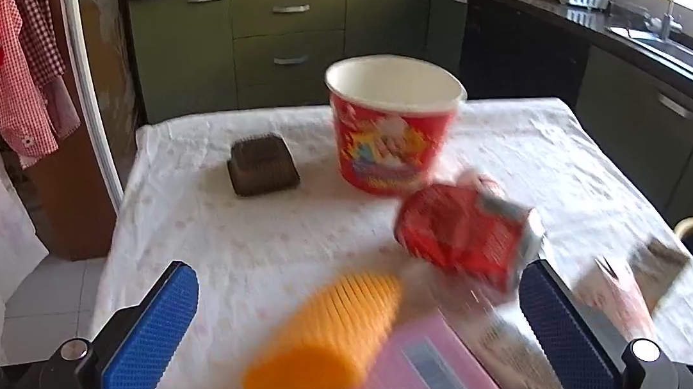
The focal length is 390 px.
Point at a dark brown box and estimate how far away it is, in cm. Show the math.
Location: (262, 164)
Opposite edges: (228, 171), (292, 158)
Size in the image = √((292 - 228)² + (171 - 158)²) = 65 px
Physical size ≈ 6.7 cm
Distance = focal length × physical size / size in the image = 390 × 6.7 / 65 = 40.2 cm
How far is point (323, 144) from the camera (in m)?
0.457
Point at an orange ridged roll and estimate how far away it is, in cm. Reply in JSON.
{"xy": [330, 329], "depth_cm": 16.3}
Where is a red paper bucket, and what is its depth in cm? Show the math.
Location: (394, 132)
Opposite edges: (335, 134), (458, 113)
Size in the image = √((458 - 335)² + (134 - 113)²) = 125 px
Physical size ≈ 11.8 cm
Distance = focal length × physical size / size in the image = 390 × 11.8 / 125 = 36.8 cm
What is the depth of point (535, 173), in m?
0.433
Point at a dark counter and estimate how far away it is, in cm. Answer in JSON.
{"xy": [576, 16], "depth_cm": 101.2}
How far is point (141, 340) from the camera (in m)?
0.074
